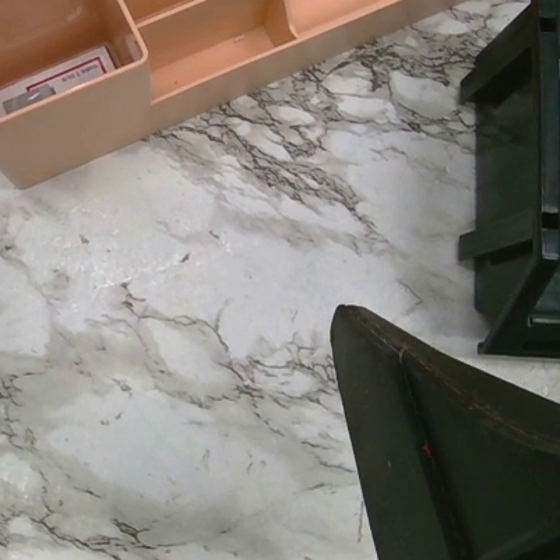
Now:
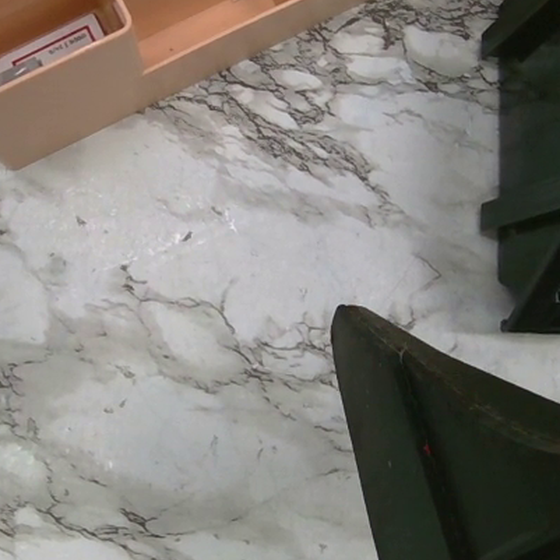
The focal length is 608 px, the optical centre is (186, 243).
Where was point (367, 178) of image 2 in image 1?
[355, 208]
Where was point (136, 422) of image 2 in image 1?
[131, 434]
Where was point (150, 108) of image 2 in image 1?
[153, 136]
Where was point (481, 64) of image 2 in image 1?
[459, 109]
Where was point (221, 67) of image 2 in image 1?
[221, 101]
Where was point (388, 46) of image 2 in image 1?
[375, 89]
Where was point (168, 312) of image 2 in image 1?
[165, 329]
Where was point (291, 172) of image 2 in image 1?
[284, 200]
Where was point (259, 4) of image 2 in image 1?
[258, 45]
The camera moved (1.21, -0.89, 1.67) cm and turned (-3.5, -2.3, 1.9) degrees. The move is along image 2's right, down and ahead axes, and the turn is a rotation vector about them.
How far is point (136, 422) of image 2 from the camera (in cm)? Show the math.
In image 1: (131, 434)
Lens distortion: small
Without the rotation = (131, 434) rotated by (3.5, 2.3, -1.9) degrees = (162, 395)
Disparity in y = 395 - 422 = -27 px
Pixels from centre = 395 - 243 = 152 px
Depth = (focal length * move down - pixels from centre * move ahead) / disparity = (608 * (-0.89) - 152 * 1.67) / (-27) = (-541.12 - 253.84) / (-27) = -794.96 / (-27) = 29.4 cm
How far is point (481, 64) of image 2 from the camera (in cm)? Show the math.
In image 1: (459, 109)
Lens distortion: small
Without the rotation = (459, 109) rotated by (3.5, 2.3, -1.9) degrees = (488, 57)
Disparity in x = 488 - 481 = 7 px, too small to triangulate
Estimated depth ~ 31.4 cm
